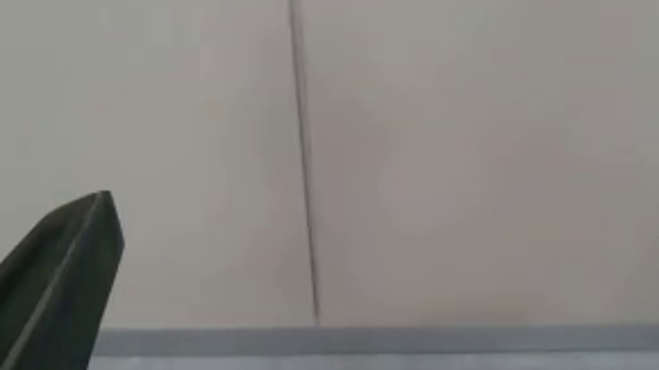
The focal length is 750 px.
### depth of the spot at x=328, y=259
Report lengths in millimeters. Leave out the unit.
728

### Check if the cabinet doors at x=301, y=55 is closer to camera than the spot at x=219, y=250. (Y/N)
Y

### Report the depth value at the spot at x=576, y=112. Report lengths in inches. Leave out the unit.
24.4

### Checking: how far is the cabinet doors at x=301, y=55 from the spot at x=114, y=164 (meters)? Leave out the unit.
0.198

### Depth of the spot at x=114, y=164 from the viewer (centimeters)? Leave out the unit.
66.0

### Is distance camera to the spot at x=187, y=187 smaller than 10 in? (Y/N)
N

